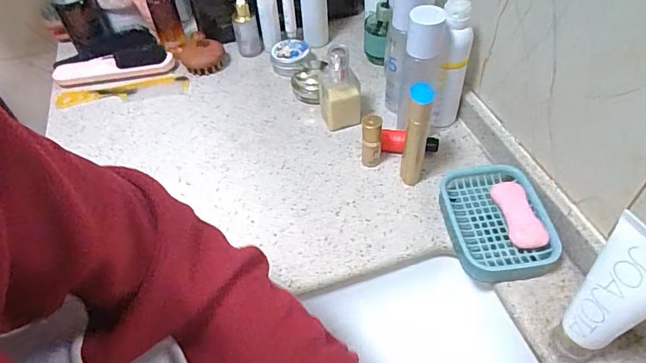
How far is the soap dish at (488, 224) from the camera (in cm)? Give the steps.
Edge pixels: (444, 225), (554, 225)
Real size ≈ 12.5 cm
Size in pixels = 554 − 444 = 110 px
Focal length ≈ 450 px
Depth = focal length × real size ÷ size in pixels = 450 × 12.5 ÷ 110 = 51.1 cm
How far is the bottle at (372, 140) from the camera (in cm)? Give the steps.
Edge pixels: (372, 113), (372, 167)
Real size ≈ 6.9 cm
Size in pixels = 167 − 113 = 54 px
Depth = focal length × real size ÷ size in pixels = 450 × 6.9 ÷ 54 = 57.5 cm
